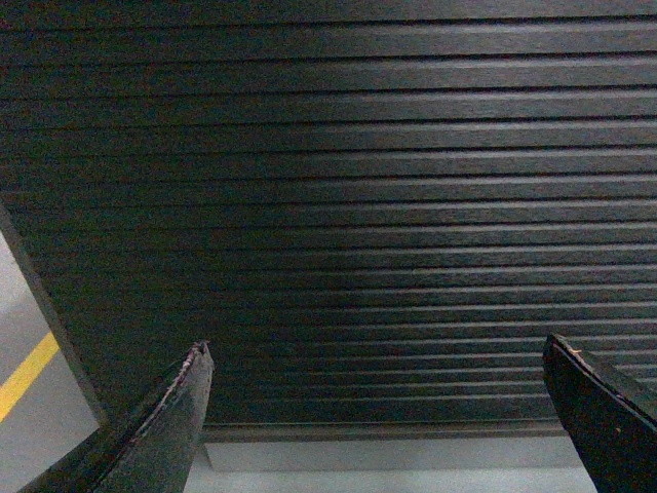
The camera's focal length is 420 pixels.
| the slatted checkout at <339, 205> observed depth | 14.2in. |
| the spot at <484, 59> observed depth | 12.1in. |
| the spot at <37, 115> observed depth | 12.6in. |
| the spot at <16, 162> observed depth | 13.4in. |
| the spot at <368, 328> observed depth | 16.9in. |
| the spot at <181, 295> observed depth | 16.0in. |
